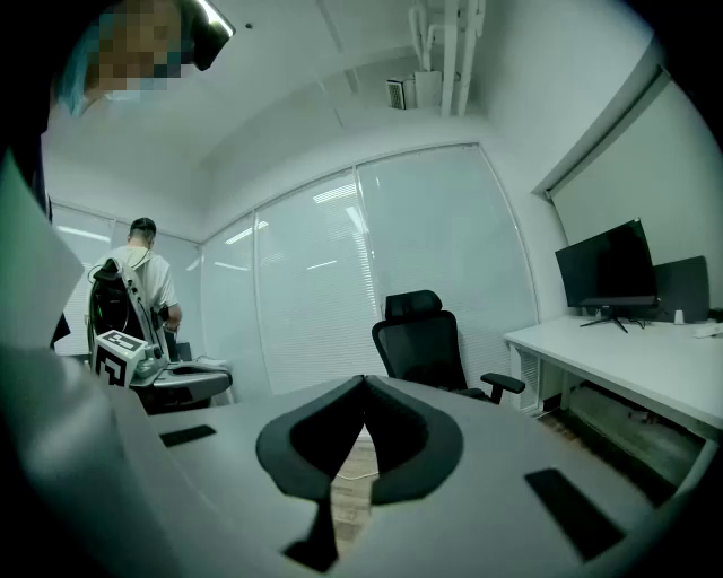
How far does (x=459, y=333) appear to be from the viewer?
114.9cm

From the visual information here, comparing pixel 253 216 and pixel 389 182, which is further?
pixel 253 216

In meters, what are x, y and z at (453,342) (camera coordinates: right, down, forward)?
(0.580, 0.327, 0.989)

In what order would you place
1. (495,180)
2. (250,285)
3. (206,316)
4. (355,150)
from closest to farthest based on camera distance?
(495,180) < (355,150) < (250,285) < (206,316)

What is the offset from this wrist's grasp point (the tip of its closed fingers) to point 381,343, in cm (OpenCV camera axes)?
(11.9, 25.6, 86.9)

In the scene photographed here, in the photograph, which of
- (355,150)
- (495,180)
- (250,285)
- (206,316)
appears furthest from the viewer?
(206,316)

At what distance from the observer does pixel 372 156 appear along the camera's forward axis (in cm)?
144.6

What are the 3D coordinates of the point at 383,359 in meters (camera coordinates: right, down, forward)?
(0.124, 0.398, 0.951)

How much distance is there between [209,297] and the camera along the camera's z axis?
2001mm

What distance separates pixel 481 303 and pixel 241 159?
12.640 feet

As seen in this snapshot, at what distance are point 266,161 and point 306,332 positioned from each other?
94.13 inches

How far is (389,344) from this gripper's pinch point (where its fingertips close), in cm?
92.7

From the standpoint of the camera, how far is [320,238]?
1529 millimetres

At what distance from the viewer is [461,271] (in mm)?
1180

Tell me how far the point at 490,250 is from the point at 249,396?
2919 mm

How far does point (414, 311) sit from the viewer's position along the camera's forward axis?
1.062 m

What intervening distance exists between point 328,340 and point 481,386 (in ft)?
4.275

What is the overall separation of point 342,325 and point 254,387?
139.3cm

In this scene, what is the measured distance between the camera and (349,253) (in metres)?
1.435

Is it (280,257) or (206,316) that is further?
(206,316)

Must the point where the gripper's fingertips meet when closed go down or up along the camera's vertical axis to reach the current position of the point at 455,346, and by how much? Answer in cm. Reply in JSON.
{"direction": "down", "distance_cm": 29.5}

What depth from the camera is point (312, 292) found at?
1503mm

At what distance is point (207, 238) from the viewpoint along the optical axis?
2.140 m

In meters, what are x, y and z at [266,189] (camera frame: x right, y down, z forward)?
(-1.218, -1.297, 1.813)

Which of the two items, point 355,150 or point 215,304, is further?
point 215,304

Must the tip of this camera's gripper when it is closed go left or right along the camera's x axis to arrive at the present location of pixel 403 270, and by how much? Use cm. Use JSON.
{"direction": "right", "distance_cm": 33.0}

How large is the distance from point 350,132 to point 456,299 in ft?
6.889
